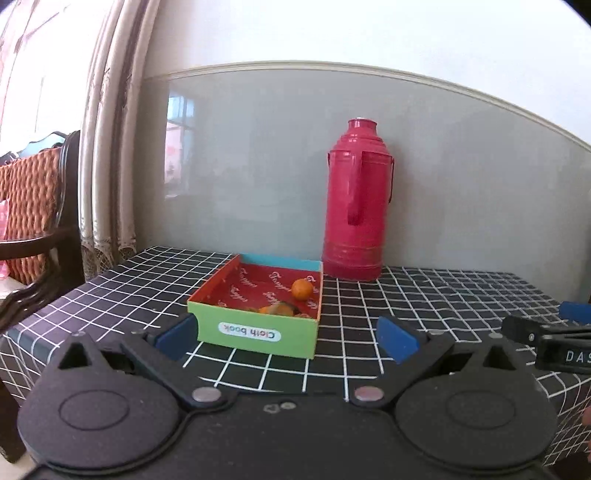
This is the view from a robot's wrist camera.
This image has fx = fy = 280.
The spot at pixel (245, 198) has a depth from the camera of 734 mm.
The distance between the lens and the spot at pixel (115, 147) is 631 mm.
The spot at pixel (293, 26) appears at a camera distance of 616 mm.
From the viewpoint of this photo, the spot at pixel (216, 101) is 682 mm away.
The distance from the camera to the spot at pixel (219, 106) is 685 mm.
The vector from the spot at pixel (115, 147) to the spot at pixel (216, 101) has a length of 319 mm.
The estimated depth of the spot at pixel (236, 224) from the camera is 751 mm.
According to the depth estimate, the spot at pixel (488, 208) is 655 mm from the camera.
